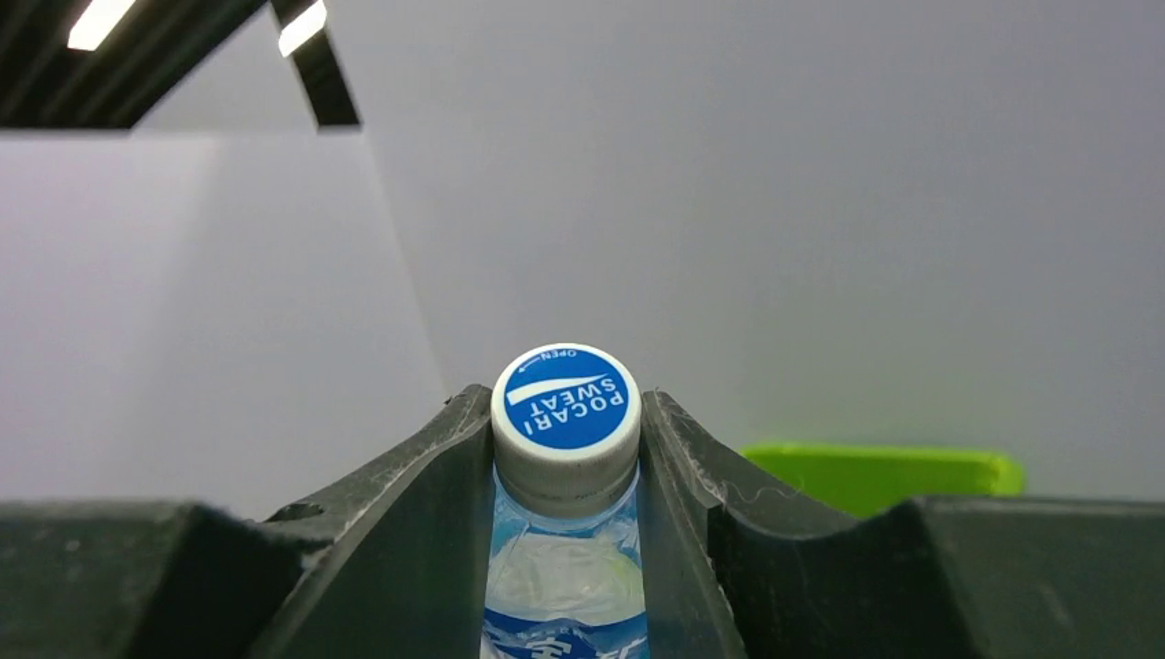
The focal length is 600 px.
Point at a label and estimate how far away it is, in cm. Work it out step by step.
Location: (568, 385)
Edge pixels: (506, 398), (627, 398)
Span in the image = 627 - 506 = 121 px
Real span ≈ 2.3 cm
Distance = focal length * real span / span in the image = 600 * 2.3 / 121 = 11.4 cm
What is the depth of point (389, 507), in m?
0.08
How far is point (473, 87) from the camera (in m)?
0.81
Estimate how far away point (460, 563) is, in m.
0.10
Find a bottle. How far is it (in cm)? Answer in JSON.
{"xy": [563, 582], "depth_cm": 13.2}
